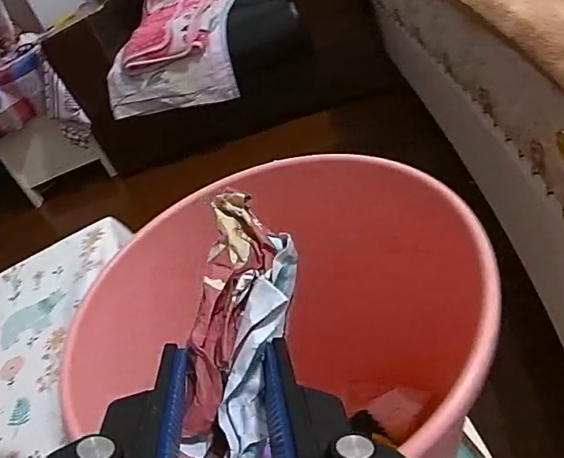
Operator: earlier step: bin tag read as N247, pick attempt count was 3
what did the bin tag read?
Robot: N247
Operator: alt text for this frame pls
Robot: A gripper holds a crumpled wrapper over a pink bin.
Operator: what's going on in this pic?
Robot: A black and blue two-finger gripper is holding a crumpled red and pale-blue wrapper over an open pink bin in a room with a dark wood-look floor.
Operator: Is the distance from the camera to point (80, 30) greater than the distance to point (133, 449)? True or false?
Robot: true
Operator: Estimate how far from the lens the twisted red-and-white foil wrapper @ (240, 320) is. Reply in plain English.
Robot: The depth of the twisted red-and-white foil wrapper @ (240, 320) is 117 mm.
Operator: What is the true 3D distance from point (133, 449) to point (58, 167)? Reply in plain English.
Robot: distance from point (133, 449) to point (58, 167) is roughly 1713 mm
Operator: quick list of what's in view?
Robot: gripper fingers, crumpled wrapper, pink bin, folded cloths, dark furniture, patterned white surface
